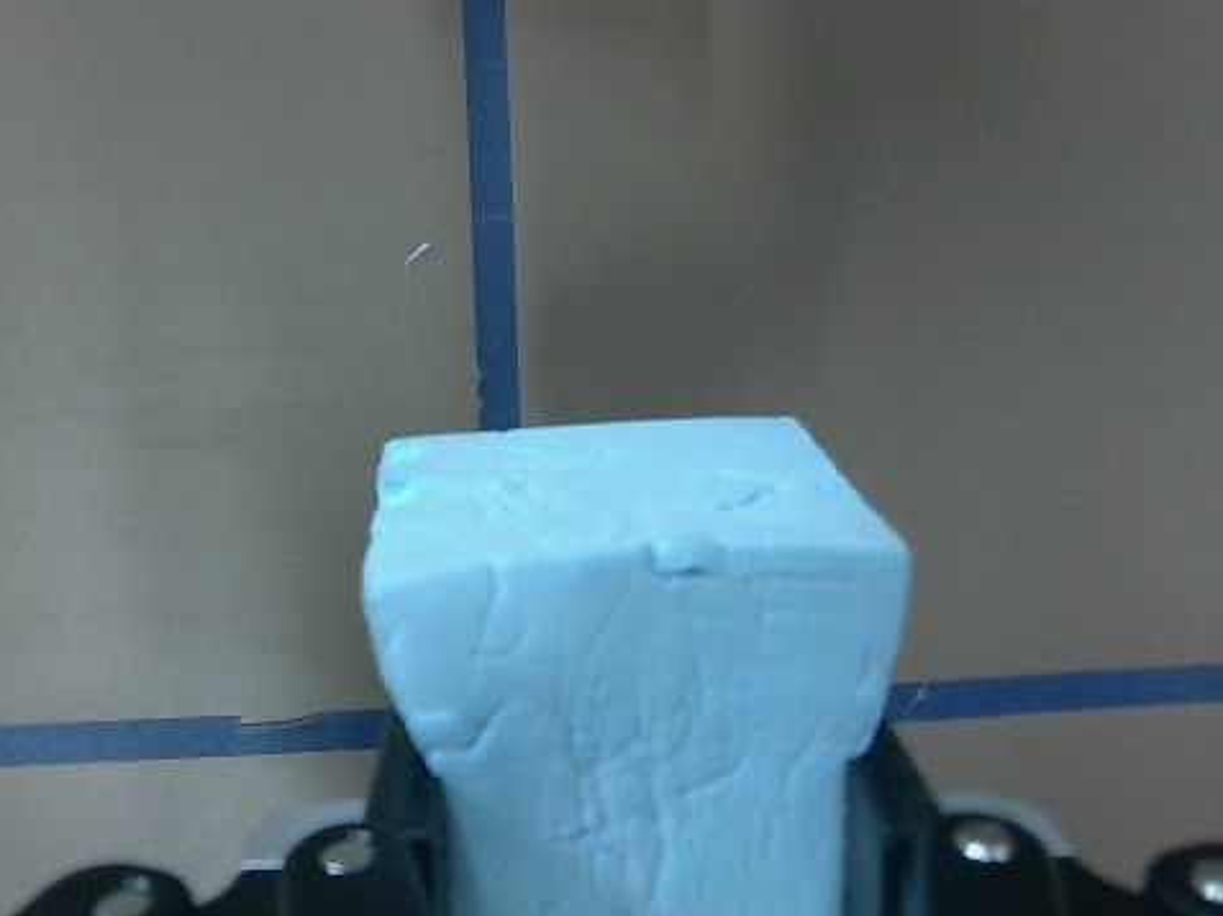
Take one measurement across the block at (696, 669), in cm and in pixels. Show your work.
Physical size ≈ 6.0 cm
Opposite edges: (380, 669), (888, 669)
Size in the image = 888 - 380 = 508 px
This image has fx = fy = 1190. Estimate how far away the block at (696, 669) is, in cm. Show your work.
Distance = focal length × physical size / size in the image = 1190 × 6.0 / 508 = 14.1 cm
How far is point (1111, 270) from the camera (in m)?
0.293
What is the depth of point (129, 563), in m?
0.288
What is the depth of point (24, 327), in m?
0.282
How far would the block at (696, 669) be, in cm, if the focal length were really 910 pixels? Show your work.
Distance = focal length × physical size / size in the image = 910 × 6.0 / 508 = 10.7 cm
